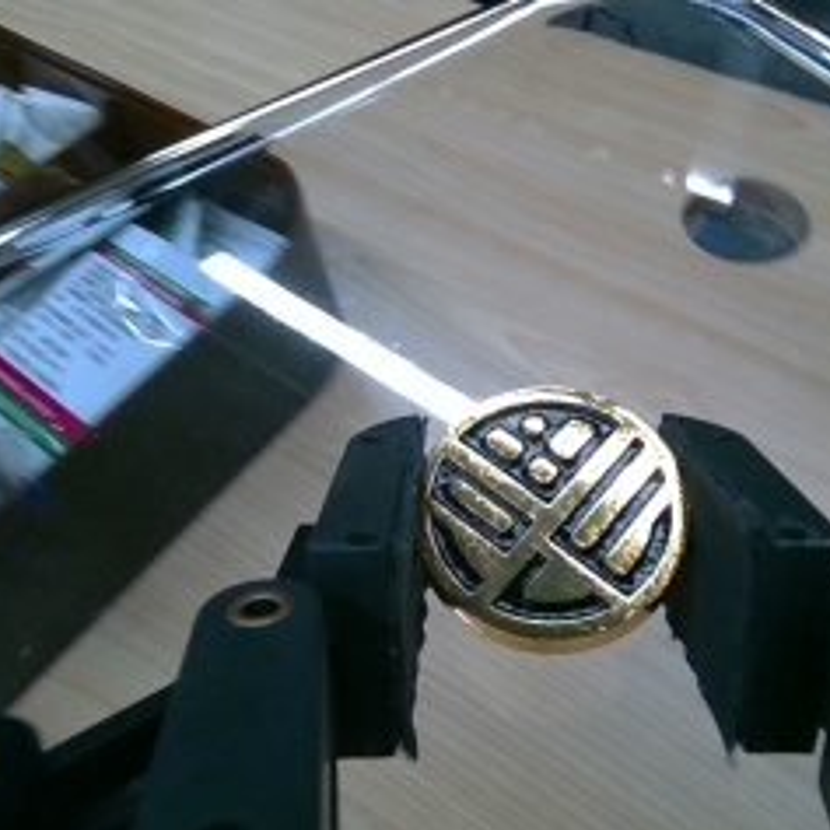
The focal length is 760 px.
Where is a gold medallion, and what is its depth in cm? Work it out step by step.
Position in the image: (551, 523)
Edges: (553, 390), (553, 649)
Apparent span = 649 − 390 = 259 px
Physical span ≈ 3.0 cm
Depth = focal length × physical span / apparent span = 760 × 3.0 / 259 = 8.8 cm
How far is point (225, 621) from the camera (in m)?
0.066
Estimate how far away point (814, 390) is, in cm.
26.4
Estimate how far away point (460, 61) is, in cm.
38.7
